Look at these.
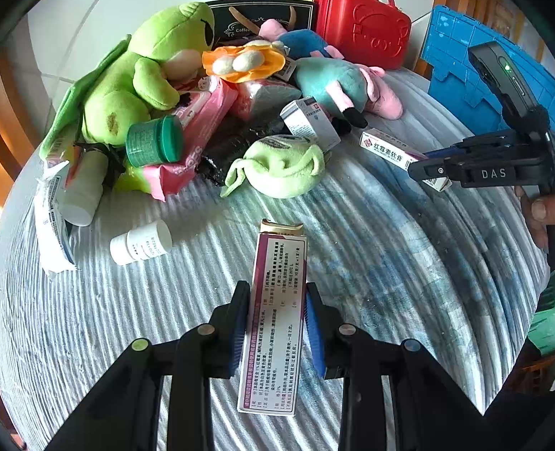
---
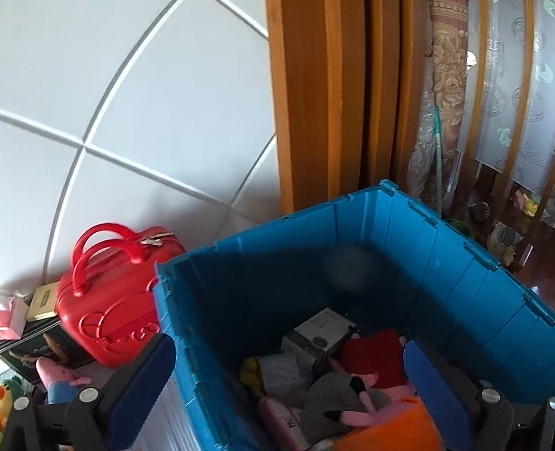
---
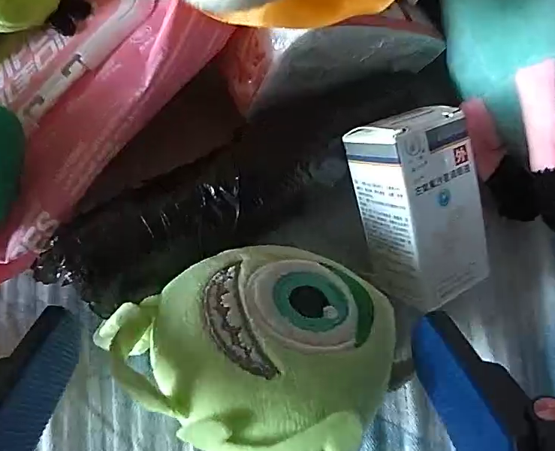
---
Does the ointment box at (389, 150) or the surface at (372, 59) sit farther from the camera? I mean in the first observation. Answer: The surface at (372, 59)
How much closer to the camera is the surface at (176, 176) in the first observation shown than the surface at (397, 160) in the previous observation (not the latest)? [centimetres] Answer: 66.5 centimetres
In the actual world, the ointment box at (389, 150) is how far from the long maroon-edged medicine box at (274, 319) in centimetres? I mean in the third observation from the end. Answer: 19.2 centimetres
